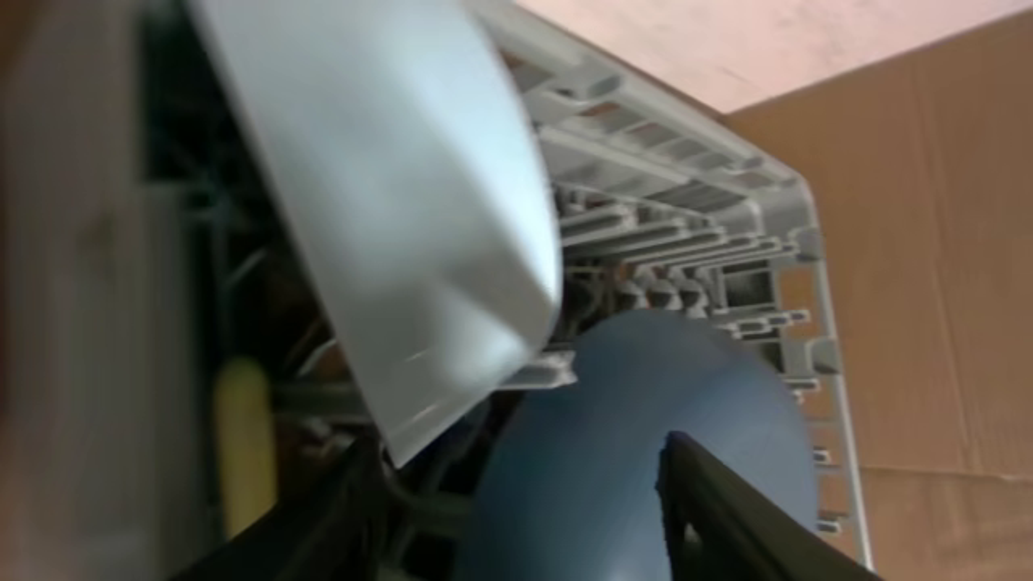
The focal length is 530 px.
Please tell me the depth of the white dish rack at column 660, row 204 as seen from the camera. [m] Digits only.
0.39
